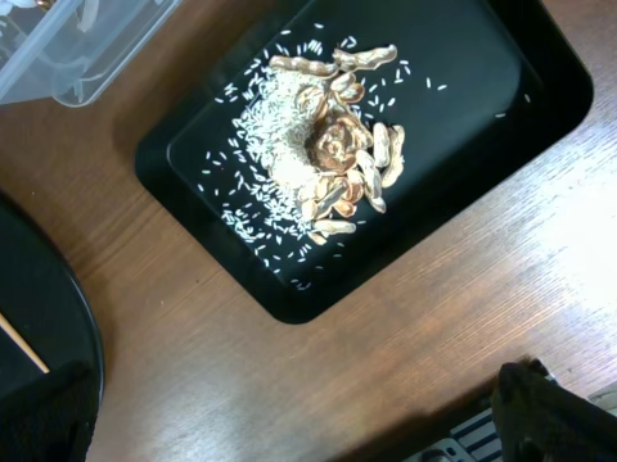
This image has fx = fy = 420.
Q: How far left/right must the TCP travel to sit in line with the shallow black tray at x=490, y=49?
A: Right by 13.5 centimeters
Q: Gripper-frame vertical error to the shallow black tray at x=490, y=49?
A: Up by 6.6 centimeters
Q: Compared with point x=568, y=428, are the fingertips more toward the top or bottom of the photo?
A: Top
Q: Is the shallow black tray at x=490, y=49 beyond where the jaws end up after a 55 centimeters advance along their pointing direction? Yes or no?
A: No
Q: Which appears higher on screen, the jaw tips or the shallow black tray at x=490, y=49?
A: The shallow black tray at x=490, y=49
